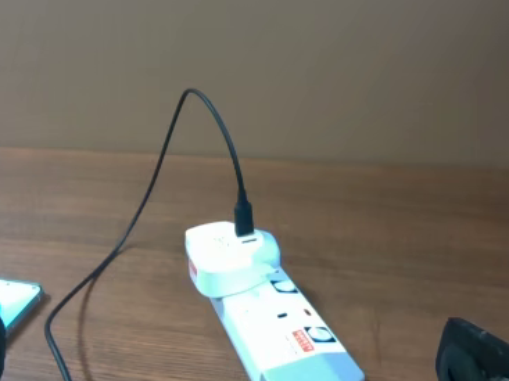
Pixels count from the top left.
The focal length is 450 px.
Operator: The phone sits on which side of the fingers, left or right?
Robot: left
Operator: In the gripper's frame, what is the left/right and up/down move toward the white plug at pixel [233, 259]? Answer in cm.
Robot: right 0.7 centimeters / down 12.8 centimeters
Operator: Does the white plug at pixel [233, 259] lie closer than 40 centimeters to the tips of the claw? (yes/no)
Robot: yes
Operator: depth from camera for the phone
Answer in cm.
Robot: about 36.9 centimeters
